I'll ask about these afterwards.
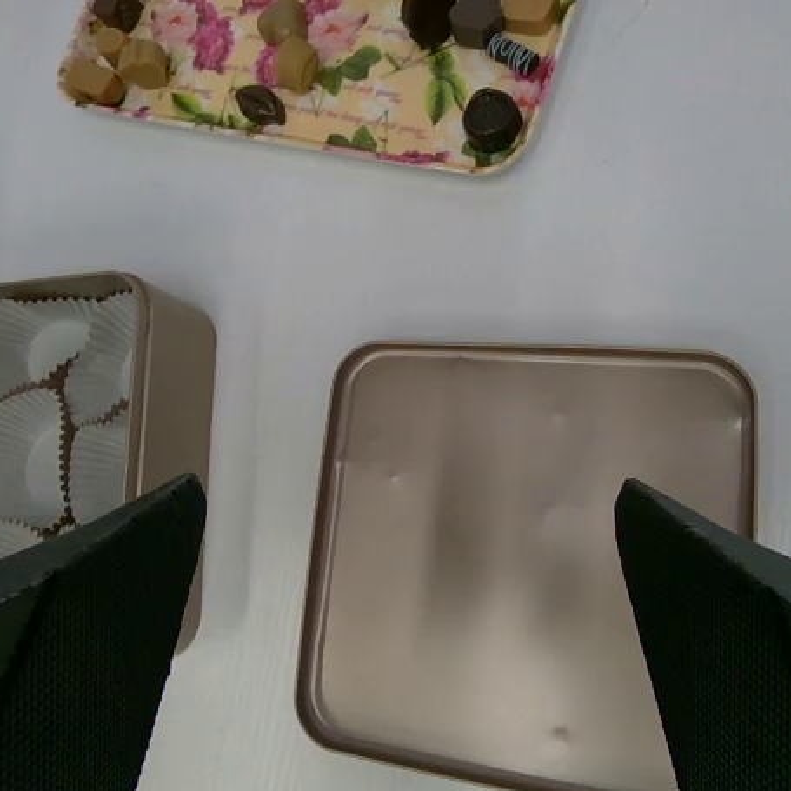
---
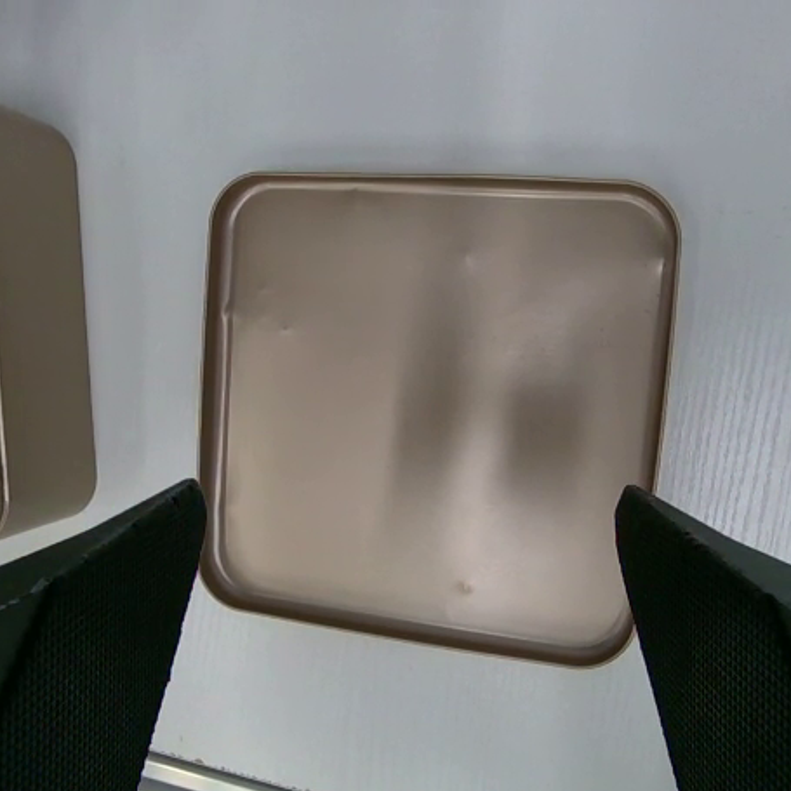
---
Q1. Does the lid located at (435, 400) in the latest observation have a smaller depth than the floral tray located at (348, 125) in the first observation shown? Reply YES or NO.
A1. YES

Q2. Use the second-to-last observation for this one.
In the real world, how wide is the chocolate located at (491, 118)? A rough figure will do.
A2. 0.03 m

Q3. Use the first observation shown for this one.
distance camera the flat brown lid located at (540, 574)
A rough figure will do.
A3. 0.29 m

